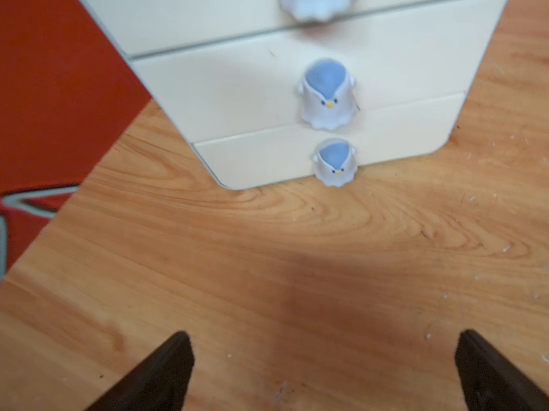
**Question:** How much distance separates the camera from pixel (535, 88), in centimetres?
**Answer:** 19.5

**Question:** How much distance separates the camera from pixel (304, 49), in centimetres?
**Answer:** 11.8

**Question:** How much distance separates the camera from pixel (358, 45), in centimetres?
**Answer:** 11.6

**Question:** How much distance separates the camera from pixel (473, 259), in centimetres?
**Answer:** 15.3

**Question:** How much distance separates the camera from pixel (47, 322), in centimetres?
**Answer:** 21.3

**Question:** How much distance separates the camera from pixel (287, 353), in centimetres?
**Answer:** 16.1

